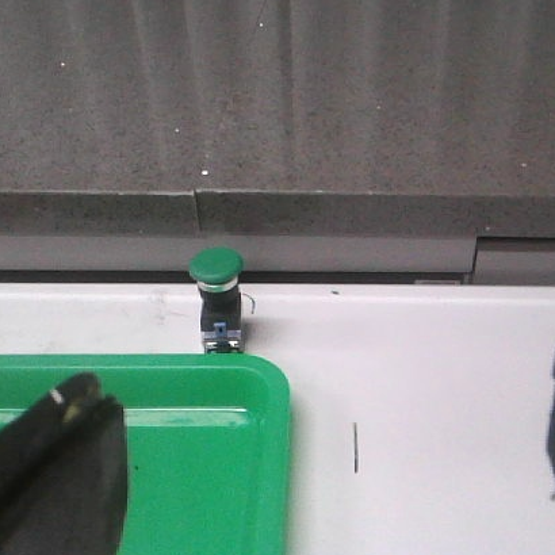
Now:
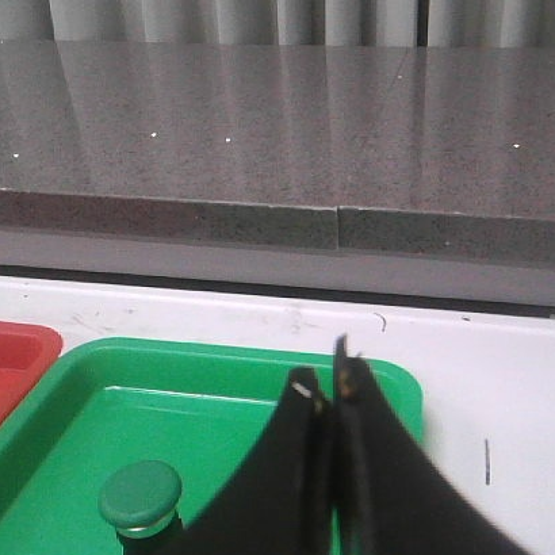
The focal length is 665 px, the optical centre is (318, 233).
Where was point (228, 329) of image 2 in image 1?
[84, 327]
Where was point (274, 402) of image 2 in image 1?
[137, 409]
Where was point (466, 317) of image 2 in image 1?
[335, 290]
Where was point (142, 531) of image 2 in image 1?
out of view
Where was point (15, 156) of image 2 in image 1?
out of view
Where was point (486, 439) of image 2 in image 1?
[355, 422]
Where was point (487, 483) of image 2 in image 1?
[356, 472]
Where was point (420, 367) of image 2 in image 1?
[289, 351]
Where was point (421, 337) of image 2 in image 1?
[290, 318]
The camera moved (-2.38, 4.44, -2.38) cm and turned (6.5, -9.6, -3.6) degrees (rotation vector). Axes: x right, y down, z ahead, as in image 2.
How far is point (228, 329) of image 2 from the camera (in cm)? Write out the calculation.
Match in image 1: (84, 327)
Lens distortion: small
With the camera's turn undone = (84, 327) rotated by (-6.5, 9.6, 3.6) degrees = (192, 388)
Disparity in y = 388 - 329 = 59 px
Pixels from centre = 388 - 233 = 155 px
Depth = (focal length × move down - pixels from centre × move ahead) / disparity = (665 × 4.44 - 155 × (-2.38)) / 59 = (2952.6 - (-368.9)) / 59 = 3321.5 / 59 = 56.3 cm
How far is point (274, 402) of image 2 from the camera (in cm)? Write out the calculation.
Match in image 1: (137, 409)
Lens distortion: small
With the camera's turn undone = (137, 409) rotated by (-6.5, 9.6, 3.6) degrees = (235, 477)
Disparity in y = 477 - 402 = 75 px
Pixels from centre = 477 - 233 = 244 px
Depth = (focal length × move down - pixels from centre × move ahead) / disparity = (665 × 4.44 - 244 × (-2.38)) / 75 = (2952.6 - (-580.72)) / 75 = 3533.32 / 75 = 47.1 cm
